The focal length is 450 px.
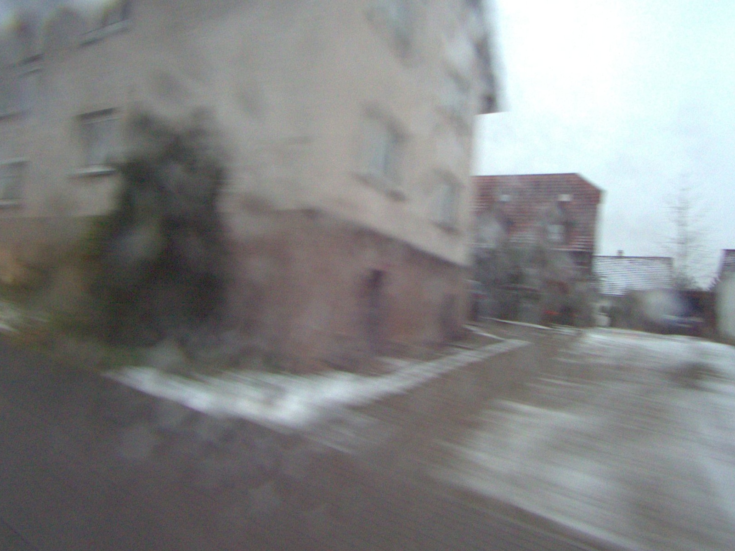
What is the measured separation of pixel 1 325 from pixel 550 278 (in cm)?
1882

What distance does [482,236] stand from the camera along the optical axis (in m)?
15.9

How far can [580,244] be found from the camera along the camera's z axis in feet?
82.9

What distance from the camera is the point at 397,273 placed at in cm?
977

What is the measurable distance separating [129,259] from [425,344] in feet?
24.0

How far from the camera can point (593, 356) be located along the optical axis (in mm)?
12050

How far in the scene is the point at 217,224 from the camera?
616 centimetres

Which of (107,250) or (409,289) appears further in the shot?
(409,289)

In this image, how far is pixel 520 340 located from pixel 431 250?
4817 millimetres

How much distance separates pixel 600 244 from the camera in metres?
25.0

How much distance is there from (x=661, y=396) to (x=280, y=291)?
21.4ft

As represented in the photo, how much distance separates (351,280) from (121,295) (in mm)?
3555

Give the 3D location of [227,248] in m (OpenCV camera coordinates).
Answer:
(-2.02, -0.38, 6.61)

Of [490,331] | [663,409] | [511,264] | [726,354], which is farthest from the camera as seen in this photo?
[511,264]

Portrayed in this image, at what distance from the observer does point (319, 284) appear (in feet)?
23.6

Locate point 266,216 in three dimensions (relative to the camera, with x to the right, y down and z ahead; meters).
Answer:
(-1.65, -0.93, 7.47)

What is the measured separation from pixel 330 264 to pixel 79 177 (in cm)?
689

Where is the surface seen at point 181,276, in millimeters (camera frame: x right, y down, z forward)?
(-2346, 16, 5792)

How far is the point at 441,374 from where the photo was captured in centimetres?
779

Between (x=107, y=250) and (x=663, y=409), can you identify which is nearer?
(x=107, y=250)

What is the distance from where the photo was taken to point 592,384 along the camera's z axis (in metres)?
8.13

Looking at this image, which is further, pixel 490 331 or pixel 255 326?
pixel 490 331

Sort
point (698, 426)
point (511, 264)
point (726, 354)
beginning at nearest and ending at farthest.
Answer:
point (698, 426) < point (726, 354) < point (511, 264)
